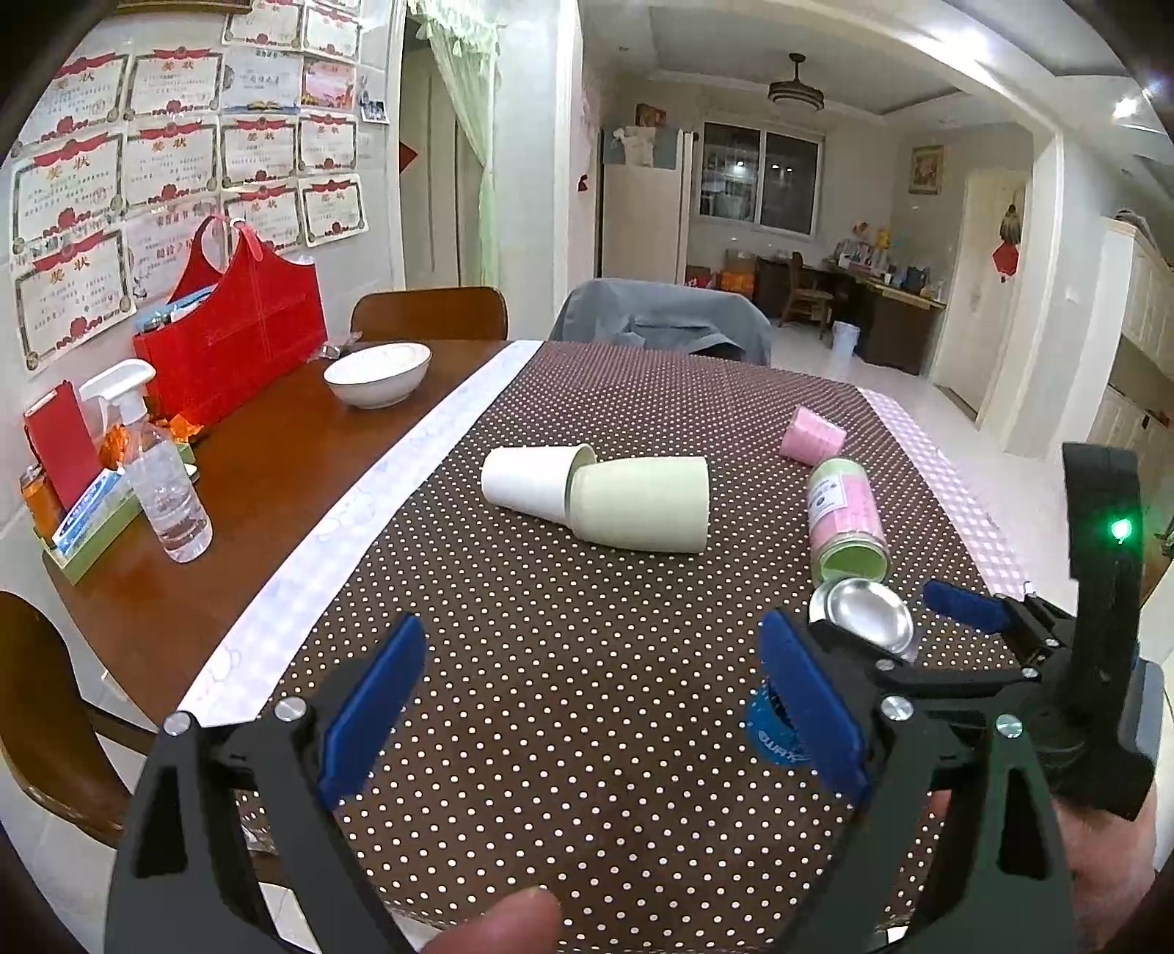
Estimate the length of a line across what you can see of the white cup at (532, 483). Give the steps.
Physical size ≈ 5.8 cm
Opposite edges: (524, 512), (544, 446)
Size in pixels = √((544 − 524)² + (512 − 446)²) = 69 px
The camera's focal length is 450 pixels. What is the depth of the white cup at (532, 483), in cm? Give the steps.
Distance from the camera = focal length × physical size ÷ size in pixels = 450 × 5.8 ÷ 69 = 37.8 cm
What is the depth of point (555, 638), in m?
0.30
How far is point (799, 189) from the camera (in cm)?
366.6
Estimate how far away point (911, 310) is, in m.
2.93
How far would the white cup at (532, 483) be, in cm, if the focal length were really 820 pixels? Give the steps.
Distance from the camera = focal length × physical size ÷ size in pixels = 820 × 5.8 ÷ 69 = 68.9 cm
